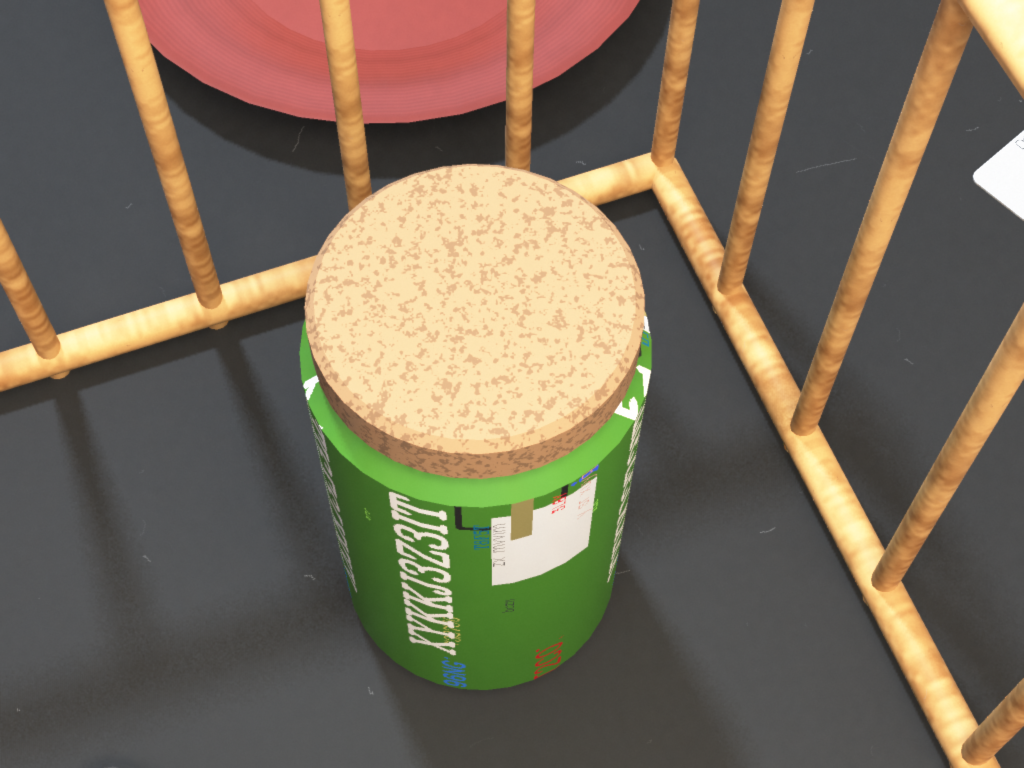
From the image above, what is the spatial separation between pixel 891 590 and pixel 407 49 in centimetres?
23.8

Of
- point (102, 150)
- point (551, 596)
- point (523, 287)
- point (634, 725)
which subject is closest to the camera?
point (523, 287)

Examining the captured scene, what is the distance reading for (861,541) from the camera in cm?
43.1

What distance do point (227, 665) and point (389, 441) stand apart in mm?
148

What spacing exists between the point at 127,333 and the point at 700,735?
200 mm

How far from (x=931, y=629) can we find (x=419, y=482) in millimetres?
185

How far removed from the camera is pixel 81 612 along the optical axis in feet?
1.418

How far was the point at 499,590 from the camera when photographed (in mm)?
354

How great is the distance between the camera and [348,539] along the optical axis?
36.7 centimetres

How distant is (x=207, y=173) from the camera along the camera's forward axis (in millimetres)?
504

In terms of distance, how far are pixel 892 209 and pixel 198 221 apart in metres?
0.189

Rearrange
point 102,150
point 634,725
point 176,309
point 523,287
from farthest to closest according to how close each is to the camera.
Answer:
point 102,150 → point 176,309 → point 634,725 → point 523,287

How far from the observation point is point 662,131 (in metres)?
0.476

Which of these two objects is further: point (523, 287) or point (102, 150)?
point (102, 150)

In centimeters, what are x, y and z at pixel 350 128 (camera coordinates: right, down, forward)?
(-4.3, -6.8, 41.8)

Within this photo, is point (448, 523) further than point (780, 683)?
No

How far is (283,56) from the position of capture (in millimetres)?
514

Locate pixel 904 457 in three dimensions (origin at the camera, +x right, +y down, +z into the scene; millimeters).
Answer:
(114, 21, 457)

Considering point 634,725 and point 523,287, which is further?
point 634,725

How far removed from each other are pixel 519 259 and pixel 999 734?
17.1 cm

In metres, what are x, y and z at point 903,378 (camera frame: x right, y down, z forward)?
(0.117, -0.002, 0.470)

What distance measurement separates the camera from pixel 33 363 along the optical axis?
456mm

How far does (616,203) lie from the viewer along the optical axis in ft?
1.639
